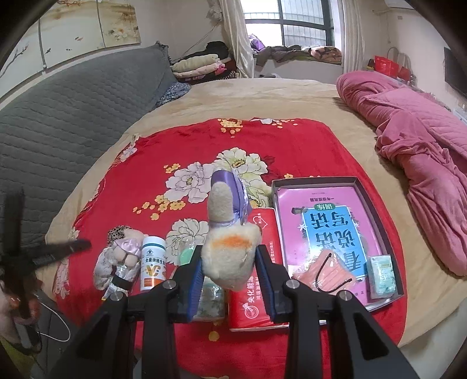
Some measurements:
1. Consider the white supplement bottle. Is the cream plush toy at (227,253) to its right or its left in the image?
right
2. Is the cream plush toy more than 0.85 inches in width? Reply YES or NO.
YES
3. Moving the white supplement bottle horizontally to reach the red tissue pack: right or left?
right
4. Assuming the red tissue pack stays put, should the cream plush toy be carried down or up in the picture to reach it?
down
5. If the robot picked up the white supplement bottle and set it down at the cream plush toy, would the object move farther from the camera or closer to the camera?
closer
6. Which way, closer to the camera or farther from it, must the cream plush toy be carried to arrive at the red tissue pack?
farther
